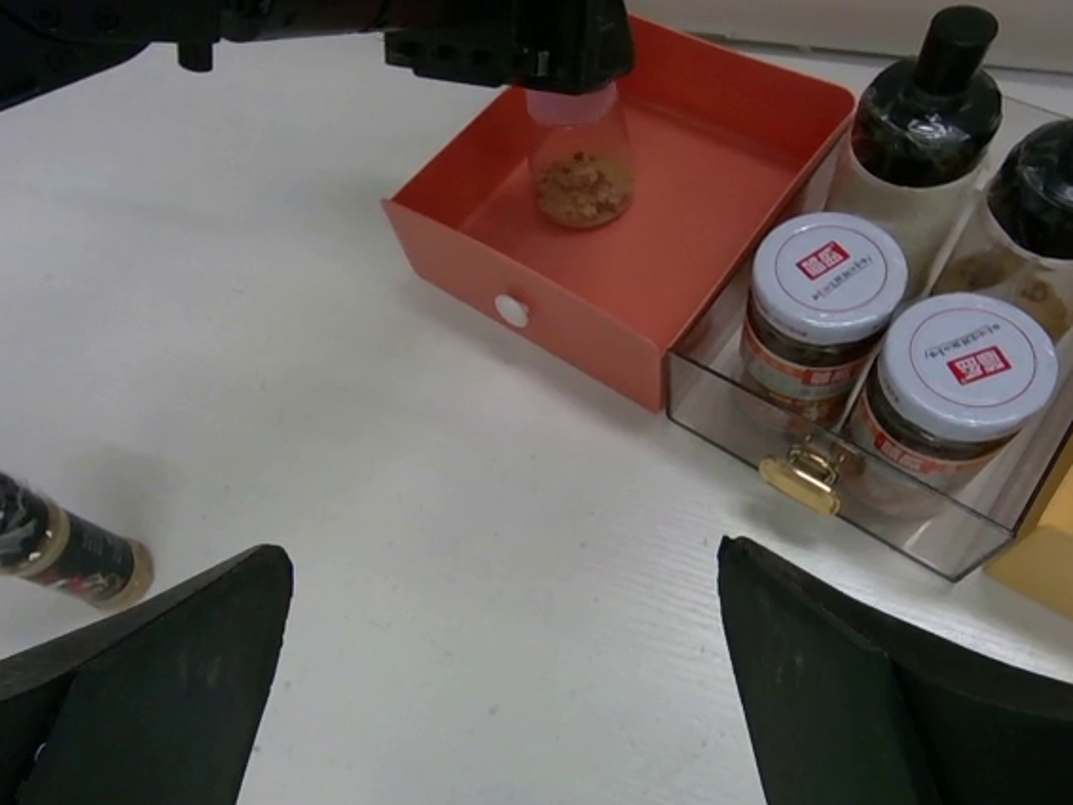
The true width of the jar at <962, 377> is 60 millimetres.
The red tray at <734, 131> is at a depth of 466 millimetres.
